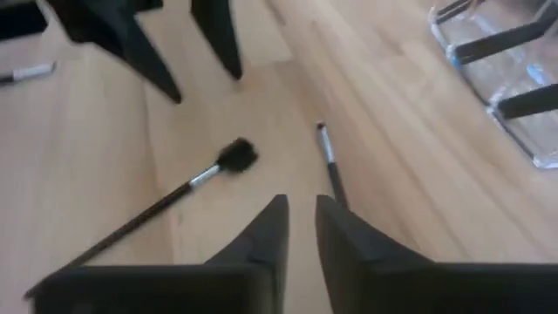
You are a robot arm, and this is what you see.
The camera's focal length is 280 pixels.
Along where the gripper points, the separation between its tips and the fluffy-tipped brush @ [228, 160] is 87 millimetres.
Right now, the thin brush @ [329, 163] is 91 millimetres from the gripper tips.
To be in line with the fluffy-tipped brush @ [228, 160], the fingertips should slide 44 millimetres left.
